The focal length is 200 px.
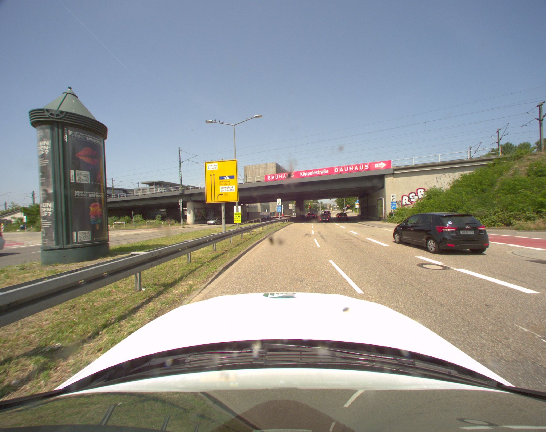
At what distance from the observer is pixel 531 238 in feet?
34.1

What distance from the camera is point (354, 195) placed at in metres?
44.0

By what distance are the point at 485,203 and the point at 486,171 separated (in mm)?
5328

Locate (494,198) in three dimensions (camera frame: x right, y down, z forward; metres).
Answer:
(18.19, -1.37, 17.06)

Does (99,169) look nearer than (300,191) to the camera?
Yes

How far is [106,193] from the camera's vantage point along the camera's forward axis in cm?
712

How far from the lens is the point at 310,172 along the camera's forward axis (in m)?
30.0

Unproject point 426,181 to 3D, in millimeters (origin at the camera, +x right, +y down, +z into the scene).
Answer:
(17897, -3899, 24487)

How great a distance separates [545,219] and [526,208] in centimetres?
131

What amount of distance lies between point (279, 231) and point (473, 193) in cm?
1716

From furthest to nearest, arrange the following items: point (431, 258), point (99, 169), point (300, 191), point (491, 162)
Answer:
point (300, 191) > point (491, 162) > point (431, 258) > point (99, 169)

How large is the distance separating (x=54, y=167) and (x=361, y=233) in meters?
17.1

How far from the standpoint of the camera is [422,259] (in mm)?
6875

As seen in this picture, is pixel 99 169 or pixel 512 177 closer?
pixel 99 169

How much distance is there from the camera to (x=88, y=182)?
633 cm

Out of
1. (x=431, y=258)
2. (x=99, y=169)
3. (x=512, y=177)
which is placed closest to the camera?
(x=99, y=169)

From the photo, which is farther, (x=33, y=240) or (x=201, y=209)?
(x=201, y=209)

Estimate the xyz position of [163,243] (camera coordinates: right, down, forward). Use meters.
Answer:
(-5.61, 1.41, 10.10)

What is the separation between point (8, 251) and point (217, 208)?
42491 millimetres

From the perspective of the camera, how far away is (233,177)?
582 inches

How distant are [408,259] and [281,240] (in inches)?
270

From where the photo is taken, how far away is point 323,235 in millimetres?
15257

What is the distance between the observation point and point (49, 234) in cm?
593
